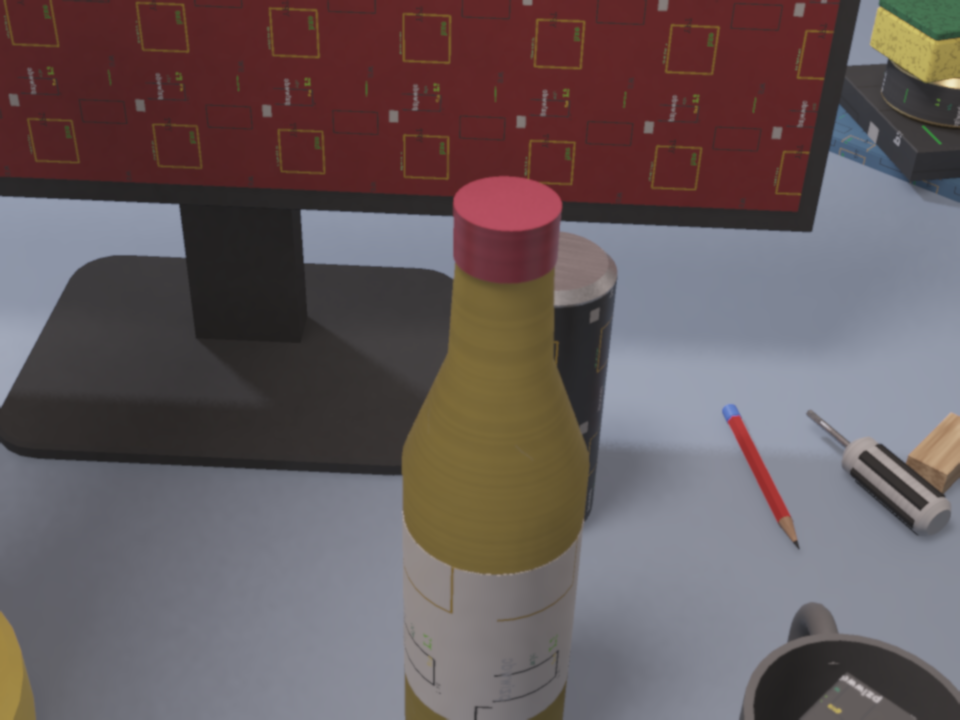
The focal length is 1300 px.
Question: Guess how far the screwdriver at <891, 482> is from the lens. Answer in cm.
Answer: Roughly 59.1 centimeters.

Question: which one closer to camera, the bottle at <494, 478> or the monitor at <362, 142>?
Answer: The bottle.

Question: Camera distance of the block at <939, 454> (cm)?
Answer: Roughly 61.2 centimeters.

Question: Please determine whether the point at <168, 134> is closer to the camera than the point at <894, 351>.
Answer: Yes.

